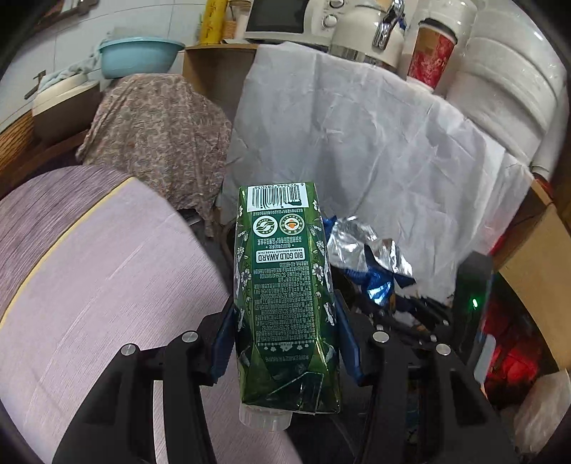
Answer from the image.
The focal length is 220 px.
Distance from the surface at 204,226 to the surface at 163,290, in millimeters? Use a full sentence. A string stretched from the surface at 163,290 to the surface at 204,226 would measure 980 mm.
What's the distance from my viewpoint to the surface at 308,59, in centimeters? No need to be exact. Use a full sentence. Seen from the camera, the surface at 308,59 lies at a depth of 39 cm.
